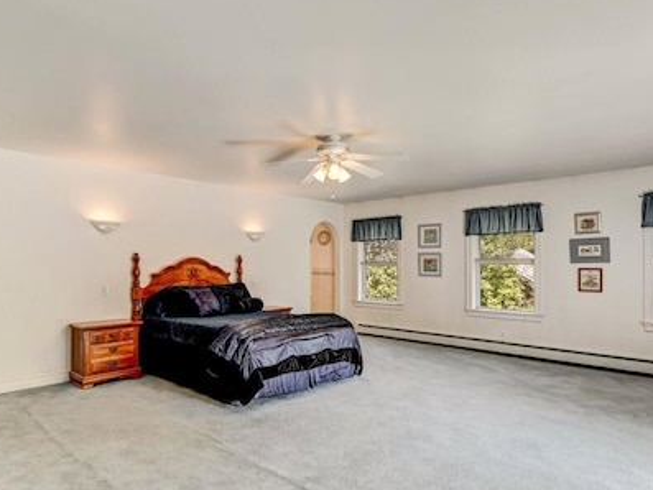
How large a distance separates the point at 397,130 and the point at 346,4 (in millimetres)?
2061

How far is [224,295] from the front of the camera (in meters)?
6.08

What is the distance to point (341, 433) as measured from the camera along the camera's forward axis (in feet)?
11.8

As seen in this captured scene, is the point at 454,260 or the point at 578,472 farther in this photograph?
the point at 454,260

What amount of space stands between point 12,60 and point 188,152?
2.19 meters

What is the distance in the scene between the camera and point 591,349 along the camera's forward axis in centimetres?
644

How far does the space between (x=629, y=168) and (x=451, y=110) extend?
11.8ft

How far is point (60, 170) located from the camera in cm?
482

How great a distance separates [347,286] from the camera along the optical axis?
8919 millimetres

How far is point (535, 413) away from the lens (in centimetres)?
432

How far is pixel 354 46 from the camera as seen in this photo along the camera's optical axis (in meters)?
2.60

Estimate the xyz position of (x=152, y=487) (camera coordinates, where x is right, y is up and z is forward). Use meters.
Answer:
(-1.01, -1.40, 2.57)

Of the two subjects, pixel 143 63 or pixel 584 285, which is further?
pixel 584 285

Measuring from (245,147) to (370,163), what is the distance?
1.62m

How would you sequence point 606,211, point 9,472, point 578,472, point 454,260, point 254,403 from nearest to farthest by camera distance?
point 9,472 → point 578,472 → point 254,403 → point 606,211 → point 454,260

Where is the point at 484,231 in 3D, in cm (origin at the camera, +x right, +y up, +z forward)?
(225, 19, 729)

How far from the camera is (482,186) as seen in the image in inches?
289

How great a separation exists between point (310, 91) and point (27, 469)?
3012 millimetres

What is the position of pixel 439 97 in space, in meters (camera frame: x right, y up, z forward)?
(0.76, 1.01, 3.44)

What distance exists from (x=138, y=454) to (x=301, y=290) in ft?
16.7

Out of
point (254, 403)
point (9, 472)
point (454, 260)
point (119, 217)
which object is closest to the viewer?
point (9, 472)

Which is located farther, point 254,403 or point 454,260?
point 454,260

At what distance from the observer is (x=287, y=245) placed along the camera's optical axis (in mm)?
7732
